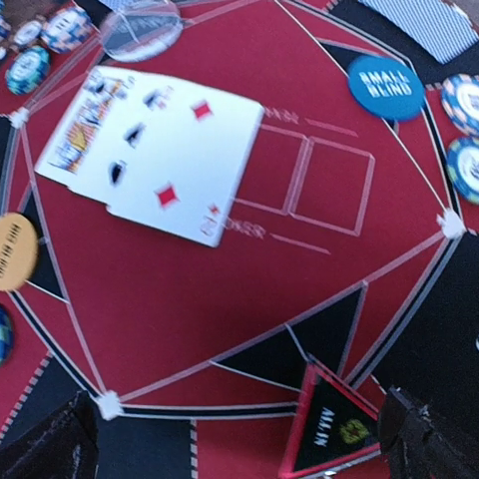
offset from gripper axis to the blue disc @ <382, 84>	Right: 0.085 meters, up: 0.100 meters
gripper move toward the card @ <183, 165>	Left: 0.029 meters, up: 0.052 meters, forward: 0.111 meters
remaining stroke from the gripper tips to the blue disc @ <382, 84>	0.132 meters
